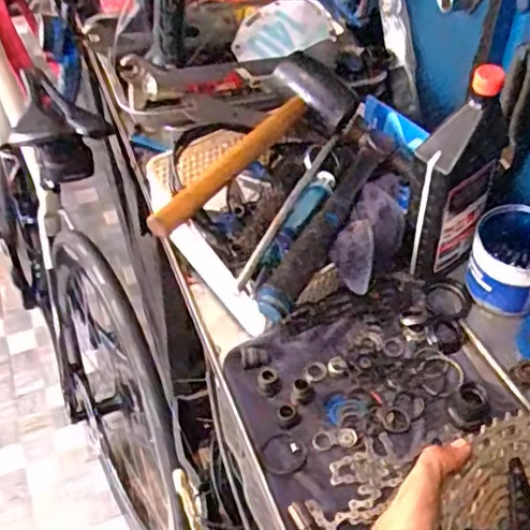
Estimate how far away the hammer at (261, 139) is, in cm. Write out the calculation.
Edge pixels: (308, 56), (158, 236)
True size across the view: about 28.3 cm
Size in the image = sqrt((308 - 158)^2 + (236 - 56)^2) = 234 px
Focal length: about 640 px
Distance = focal length * true size / size in the image = 640 * 28.3 / 234 = 77.4 cm
